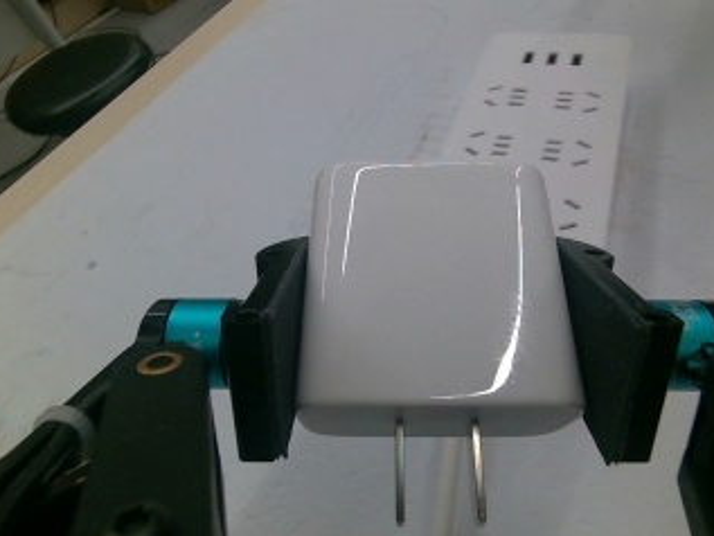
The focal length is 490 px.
### Set the gripper width for the glossy white plastic charger block at [440, 343]: how wide is it?
around 2 inches

### What distance separates the glossy white plastic charger block at [440, 343] from the camera?
around 4 inches

### Find the distance between the power strip at [539, 118] and the camera.
around 10 inches

